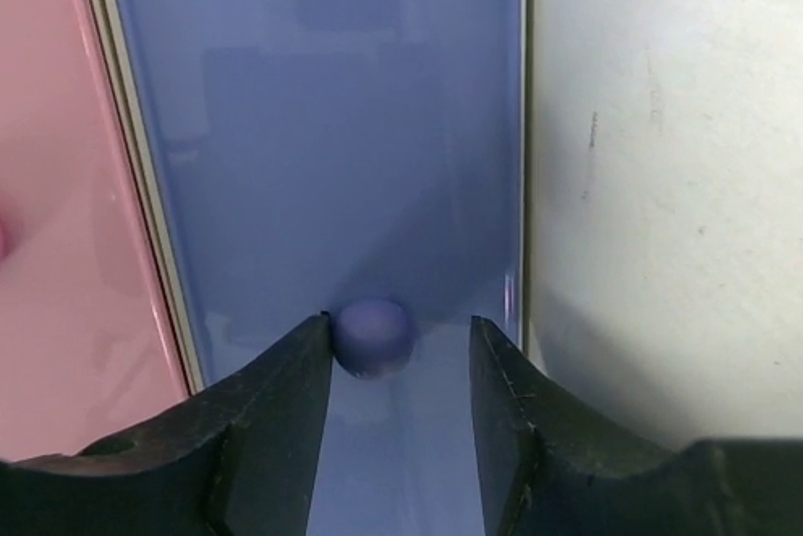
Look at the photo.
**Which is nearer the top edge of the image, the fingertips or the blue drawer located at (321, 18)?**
The blue drawer located at (321, 18) is nearer the top of the image than the fingertips.

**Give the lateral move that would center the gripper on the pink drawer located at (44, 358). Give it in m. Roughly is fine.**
0.08 m to the left, approximately.

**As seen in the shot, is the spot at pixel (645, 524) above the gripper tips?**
No.

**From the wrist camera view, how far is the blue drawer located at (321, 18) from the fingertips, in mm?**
About 71 mm.

